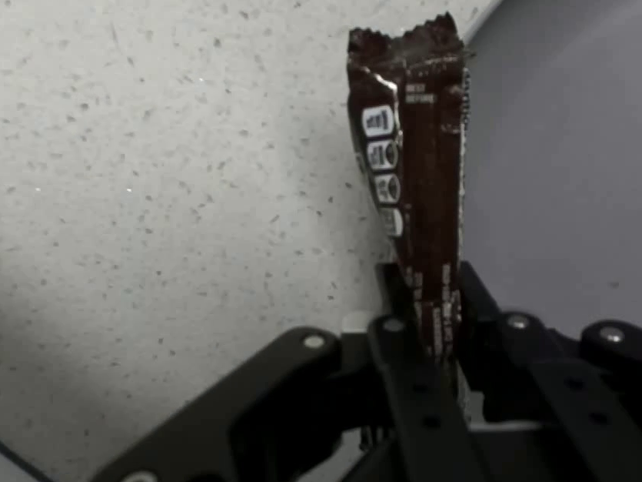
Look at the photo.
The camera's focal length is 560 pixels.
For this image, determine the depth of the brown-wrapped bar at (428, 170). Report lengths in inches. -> 4.8 in.
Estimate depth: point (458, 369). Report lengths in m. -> 0.146 m.
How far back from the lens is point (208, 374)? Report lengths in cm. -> 24.7 cm.
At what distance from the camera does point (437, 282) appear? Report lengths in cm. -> 13.2 cm.
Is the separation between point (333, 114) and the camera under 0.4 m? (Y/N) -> Y.
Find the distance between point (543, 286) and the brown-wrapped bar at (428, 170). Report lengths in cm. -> 13.6 cm.
